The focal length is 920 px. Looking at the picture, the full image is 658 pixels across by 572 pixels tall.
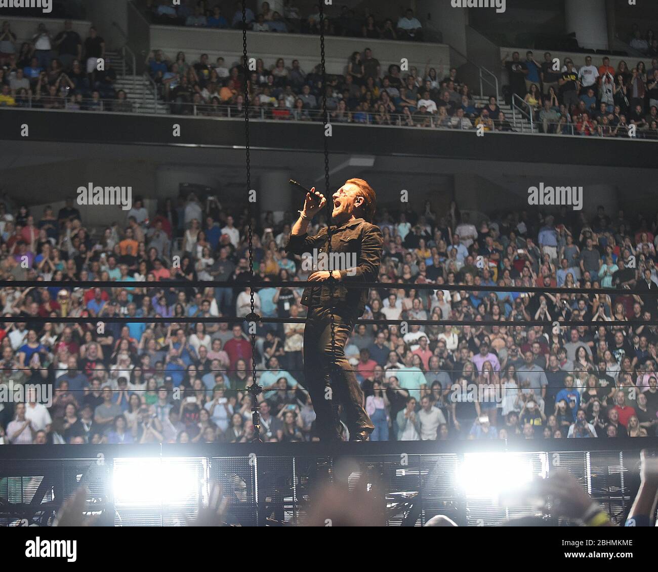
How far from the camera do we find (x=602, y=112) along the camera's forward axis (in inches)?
515

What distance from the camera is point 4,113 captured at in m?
10.8

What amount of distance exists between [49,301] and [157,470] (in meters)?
5.07

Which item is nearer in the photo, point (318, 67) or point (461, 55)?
point (318, 67)

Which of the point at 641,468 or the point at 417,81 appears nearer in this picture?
the point at 641,468

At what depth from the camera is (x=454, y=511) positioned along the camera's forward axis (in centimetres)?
383

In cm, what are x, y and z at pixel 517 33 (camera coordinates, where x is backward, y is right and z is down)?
(-1750, 359, -482)

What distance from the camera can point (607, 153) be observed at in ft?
42.6

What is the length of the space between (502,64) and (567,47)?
48.1 inches

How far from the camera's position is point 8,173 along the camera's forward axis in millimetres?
12938

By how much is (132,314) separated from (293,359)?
1538 millimetres

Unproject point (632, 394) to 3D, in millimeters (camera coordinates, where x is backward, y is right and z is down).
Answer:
(-7102, 2349, 840)

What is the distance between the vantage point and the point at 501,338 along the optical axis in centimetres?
887

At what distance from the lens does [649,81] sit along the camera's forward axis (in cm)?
1380

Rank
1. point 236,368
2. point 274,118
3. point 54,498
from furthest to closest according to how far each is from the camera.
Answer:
point 274,118, point 236,368, point 54,498

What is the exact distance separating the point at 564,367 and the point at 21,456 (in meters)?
6.12

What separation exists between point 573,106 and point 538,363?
18.8ft

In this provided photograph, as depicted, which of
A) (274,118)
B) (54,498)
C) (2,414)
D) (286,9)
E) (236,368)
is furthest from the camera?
(286,9)

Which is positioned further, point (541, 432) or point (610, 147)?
point (610, 147)

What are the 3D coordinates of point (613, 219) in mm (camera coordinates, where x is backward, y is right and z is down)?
(-13539, 4202, -975)

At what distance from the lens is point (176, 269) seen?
9438 mm

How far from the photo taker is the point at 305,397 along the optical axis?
689cm

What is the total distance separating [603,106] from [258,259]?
20.0ft
